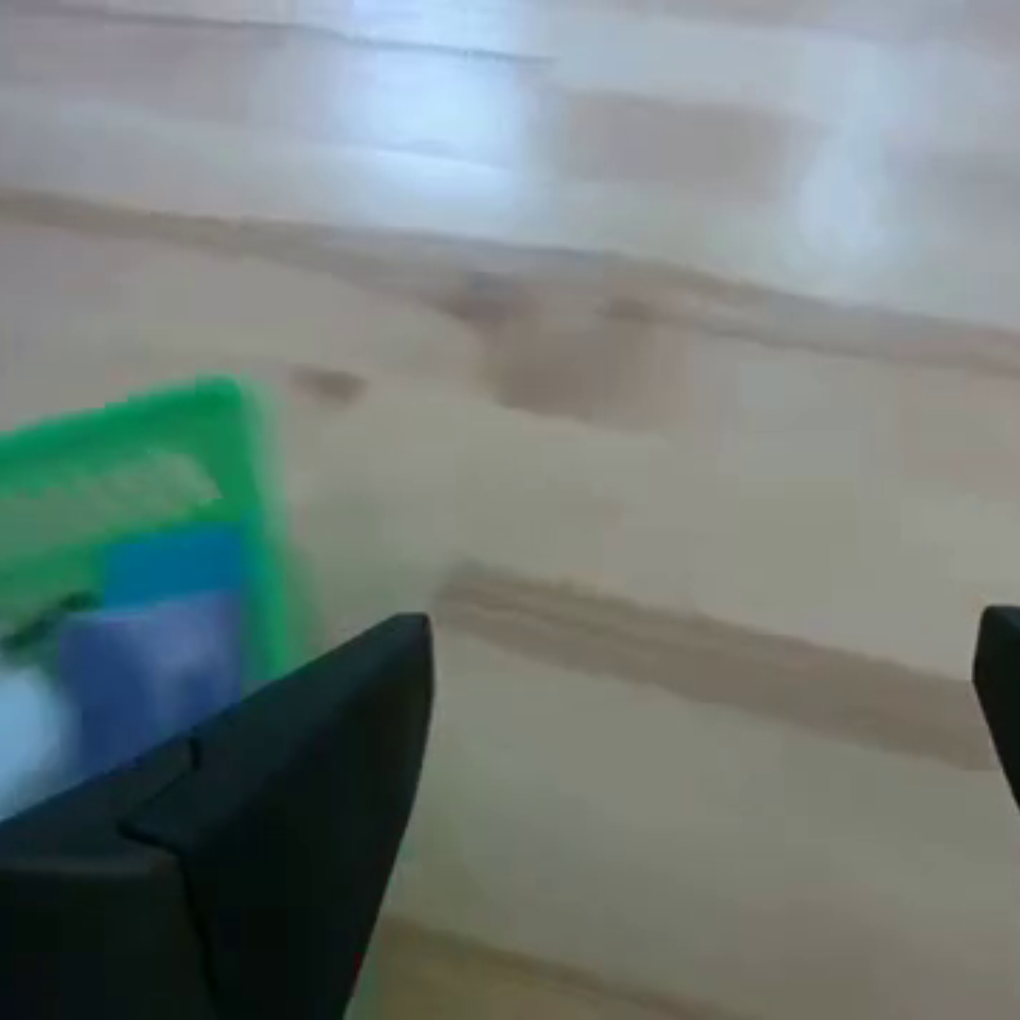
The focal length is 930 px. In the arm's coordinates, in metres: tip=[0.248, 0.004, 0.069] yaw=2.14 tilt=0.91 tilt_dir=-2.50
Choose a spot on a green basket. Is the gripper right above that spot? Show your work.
Green basket: pixel (15, 500)
Going straight down, the gripper lands at: (740, 823)
Gap right in the picture ≈ -0.135 m
Gap up in the picture ≈ 0.051 m
Picture right, in the arm's axes = (cos(yaw), sin(yaw)) = (cos(2.14), sin(2.14)) = (-0.539, 0.842)
Picture up, in the arm's axes = (-sin(yaw), cos(yaw)) = (-0.842, -0.539)
Move = gap right * picture right + gap up * picture up = -0.135 * (-0.539, 0.842) + 0.051 * (-0.842, -0.539) = (0.030, -0.141) m
New position = tip + move = (0.248, 0.004) + (0.030, -0.141) = (0.278, -0.137) m
Distance to move = sqrt(0.030^2 + (-0.141)^2) = 0.144 m
Lined up (within 0.02 m)? 0.144 >= 0.02, so no
